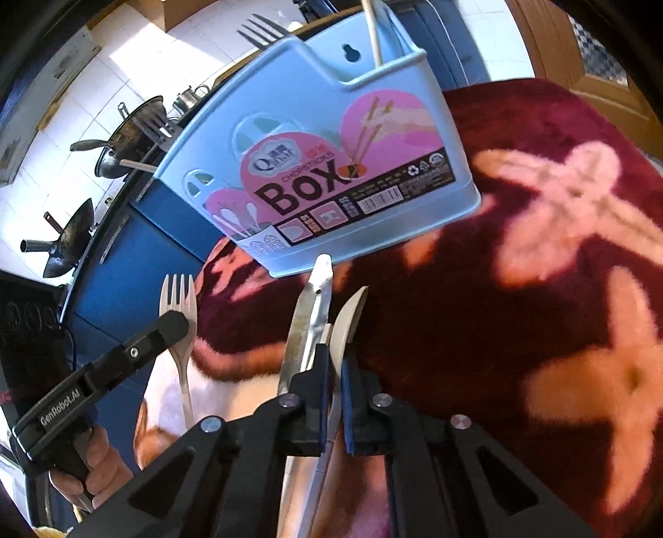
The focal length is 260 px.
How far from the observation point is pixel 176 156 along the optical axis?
123mm

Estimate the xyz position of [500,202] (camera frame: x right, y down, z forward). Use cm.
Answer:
(10.5, -5.3, 12.8)

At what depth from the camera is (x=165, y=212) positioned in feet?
1.687

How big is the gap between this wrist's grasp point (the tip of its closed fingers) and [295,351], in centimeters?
2.4

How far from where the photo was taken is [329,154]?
0.119m

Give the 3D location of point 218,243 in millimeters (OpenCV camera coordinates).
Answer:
(-185, -71, 380)

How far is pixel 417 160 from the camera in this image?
0.119 meters

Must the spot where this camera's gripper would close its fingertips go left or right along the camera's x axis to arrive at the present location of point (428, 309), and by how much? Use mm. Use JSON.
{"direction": "right", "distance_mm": 46}

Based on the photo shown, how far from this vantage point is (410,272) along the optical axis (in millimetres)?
138

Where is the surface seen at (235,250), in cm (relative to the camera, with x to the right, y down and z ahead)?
(-12.9, -4.8, 31.7)

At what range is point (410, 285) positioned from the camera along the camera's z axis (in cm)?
13.3

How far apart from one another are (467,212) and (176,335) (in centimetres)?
19.3

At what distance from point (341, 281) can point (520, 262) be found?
110mm

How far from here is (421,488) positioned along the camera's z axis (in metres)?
0.043

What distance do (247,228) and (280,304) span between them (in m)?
0.063

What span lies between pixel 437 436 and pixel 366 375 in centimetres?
3.8

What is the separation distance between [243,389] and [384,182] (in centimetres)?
16.2

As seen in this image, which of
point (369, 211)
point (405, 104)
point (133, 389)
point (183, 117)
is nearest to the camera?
point (405, 104)

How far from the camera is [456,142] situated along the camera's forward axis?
11.1cm

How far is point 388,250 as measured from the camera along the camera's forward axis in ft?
0.527

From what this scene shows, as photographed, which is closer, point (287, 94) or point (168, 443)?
point (287, 94)

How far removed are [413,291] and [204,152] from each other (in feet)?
0.473

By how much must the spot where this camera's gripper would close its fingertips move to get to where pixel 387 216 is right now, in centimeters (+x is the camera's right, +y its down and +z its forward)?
(3.3, -8.0, 2.2)

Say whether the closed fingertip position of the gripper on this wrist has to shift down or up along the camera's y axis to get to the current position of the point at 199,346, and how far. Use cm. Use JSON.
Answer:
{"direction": "down", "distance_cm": 2.3}

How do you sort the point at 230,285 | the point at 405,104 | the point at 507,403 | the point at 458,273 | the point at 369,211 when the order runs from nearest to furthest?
the point at 507,403
the point at 405,104
the point at 458,273
the point at 369,211
the point at 230,285

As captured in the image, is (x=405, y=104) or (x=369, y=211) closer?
(x=405, y=104)

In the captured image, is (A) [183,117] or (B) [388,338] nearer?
(B) [388,338]
